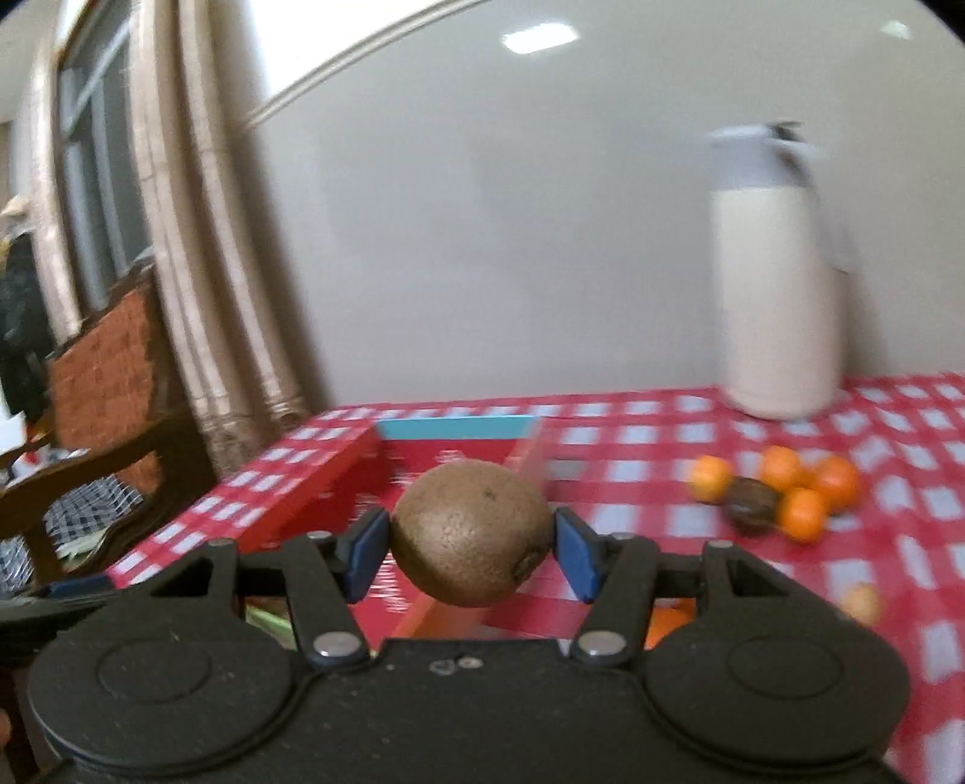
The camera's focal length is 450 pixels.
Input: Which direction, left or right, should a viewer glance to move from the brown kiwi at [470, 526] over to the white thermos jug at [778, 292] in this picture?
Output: right
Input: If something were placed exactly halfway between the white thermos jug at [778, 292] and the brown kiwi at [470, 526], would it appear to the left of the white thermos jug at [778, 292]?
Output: yes
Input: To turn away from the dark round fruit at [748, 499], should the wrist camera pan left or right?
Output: left
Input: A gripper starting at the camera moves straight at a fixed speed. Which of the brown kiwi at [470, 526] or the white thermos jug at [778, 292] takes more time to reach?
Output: the white thermos jug
